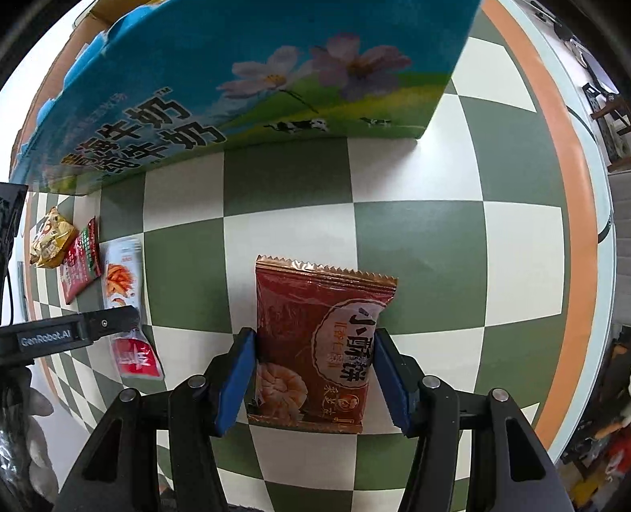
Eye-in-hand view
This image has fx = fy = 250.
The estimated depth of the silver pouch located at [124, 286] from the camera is 15.7 centimeters.
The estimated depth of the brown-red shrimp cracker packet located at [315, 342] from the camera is 10.5 centimeters.
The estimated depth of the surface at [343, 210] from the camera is 13.8 centimeters.
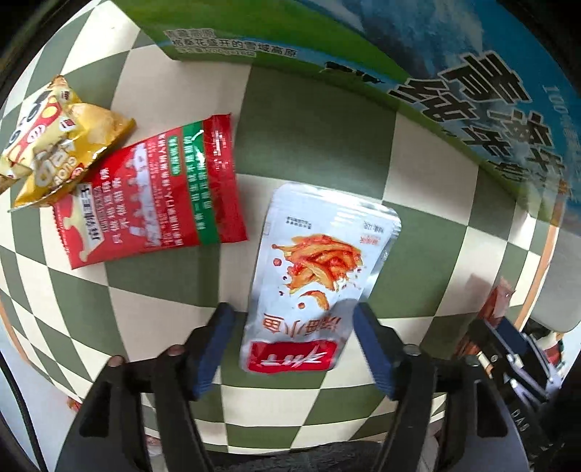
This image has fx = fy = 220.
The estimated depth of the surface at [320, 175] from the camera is 10.1 centimeters.
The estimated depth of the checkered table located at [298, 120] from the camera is 9.2 centimeters.
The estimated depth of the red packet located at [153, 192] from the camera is 8.6 centimeters.
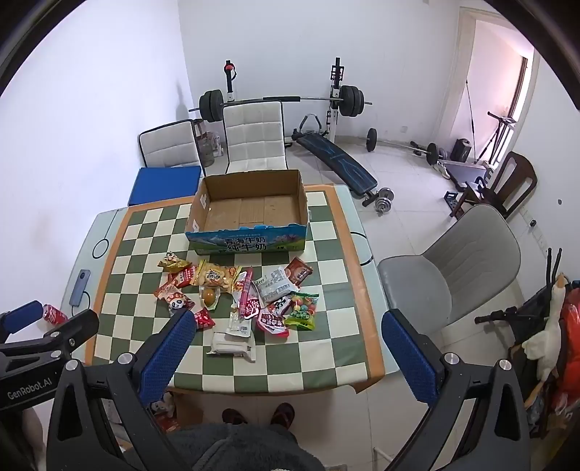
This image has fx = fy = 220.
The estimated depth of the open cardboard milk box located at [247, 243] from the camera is 60.4 centimeters.
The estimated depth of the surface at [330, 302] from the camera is 55.4 centimeters.
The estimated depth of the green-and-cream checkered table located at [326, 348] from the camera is 48.2 centimeters.
